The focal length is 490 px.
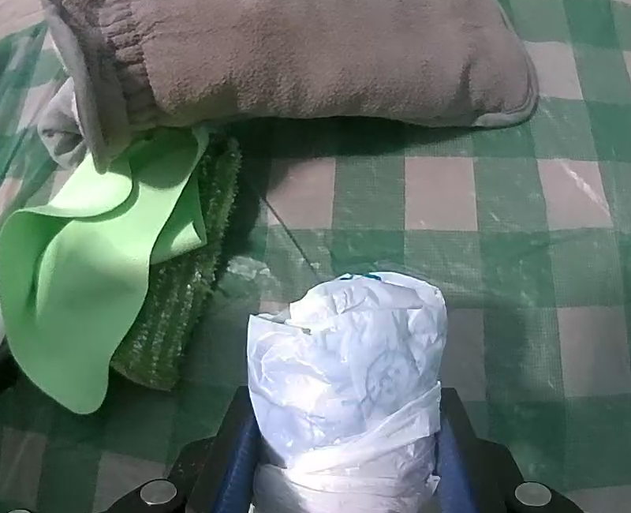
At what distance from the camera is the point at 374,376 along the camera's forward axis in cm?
9.4

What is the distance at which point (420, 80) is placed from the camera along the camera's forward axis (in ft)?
0.579

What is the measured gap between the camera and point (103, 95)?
0.468 feet

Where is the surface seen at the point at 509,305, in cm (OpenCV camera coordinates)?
(7.4, 1.8, 17.5)

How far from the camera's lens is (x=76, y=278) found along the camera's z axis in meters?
0.187

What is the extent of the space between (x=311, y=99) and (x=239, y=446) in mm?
122

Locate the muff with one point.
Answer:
(302, 44)

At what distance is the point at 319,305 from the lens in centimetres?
10.0

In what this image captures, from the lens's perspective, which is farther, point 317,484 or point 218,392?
point 218,392

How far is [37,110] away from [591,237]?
11.73 inches

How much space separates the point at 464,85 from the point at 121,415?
0.194m

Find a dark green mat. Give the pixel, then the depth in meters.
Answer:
(184, 274), 0.190 meters

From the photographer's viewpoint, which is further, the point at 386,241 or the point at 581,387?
the point at 386,241

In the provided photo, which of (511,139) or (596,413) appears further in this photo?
(511,139)

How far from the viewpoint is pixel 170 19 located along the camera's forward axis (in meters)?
0.149

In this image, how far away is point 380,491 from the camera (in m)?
0.089

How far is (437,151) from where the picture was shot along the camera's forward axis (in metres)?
0.207

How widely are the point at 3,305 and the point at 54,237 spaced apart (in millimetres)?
39

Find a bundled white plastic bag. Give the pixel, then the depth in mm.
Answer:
(345, 392), 92 mm

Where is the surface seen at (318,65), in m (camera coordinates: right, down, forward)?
(0.000, -0.067, 0.163)
